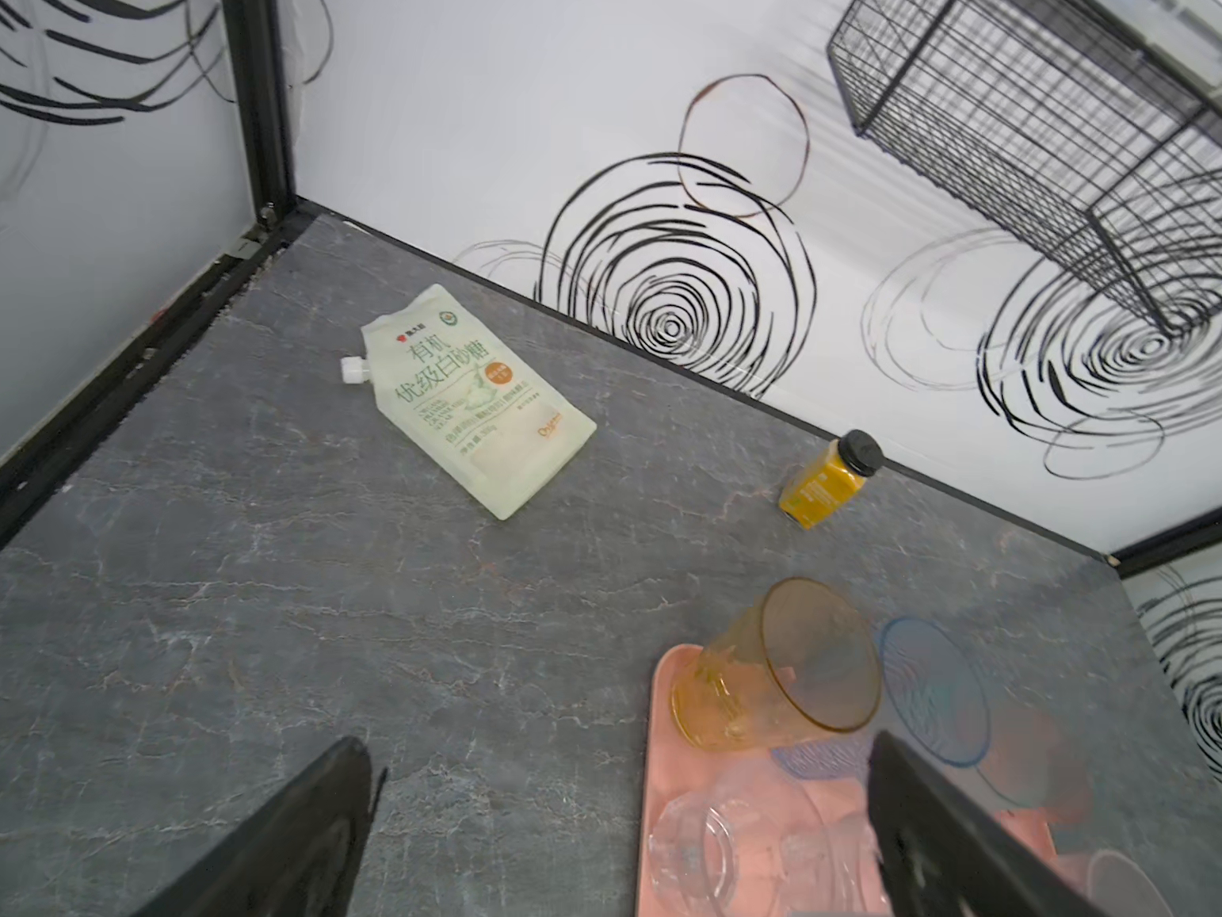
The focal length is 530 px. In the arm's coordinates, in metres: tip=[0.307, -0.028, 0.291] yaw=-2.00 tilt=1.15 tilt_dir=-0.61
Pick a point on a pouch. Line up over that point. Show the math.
Pouch: at (475, 402)
Spot straight below the gripper: (429, 851)
Gap right in the picture: about -0.024 m, after correcting for the viewing angle (in raw pixels, the point is right of the landing spot)
Gap up in the picture: about 0.302 m
Picture right, in the arm's axes = (cos(yaw), sin(yaw)) = (cos(-2.00), sin(-2.00)) = (-0.416, -0.909)
Picture up, in the arm's axes = (-sin(yaw), cos(yaw)) = (0.909, -0.416)
Move = gap right * picture right + gap up * picture up = -0.024 * (-0.416, -0.909) + 0.302 * (0.909, -0.416) = (0.285, -0.104) m
New position = tip + move = (0.307, -0.028) + (0.285, -0.104) = (0.592, -0.132) m
Distance to move = sqrt(0.285^2 + (-0.104)^2) = 0.303 m
Lined up to begin with (within 0.02 m)? 0.303 >= 0.02, so no
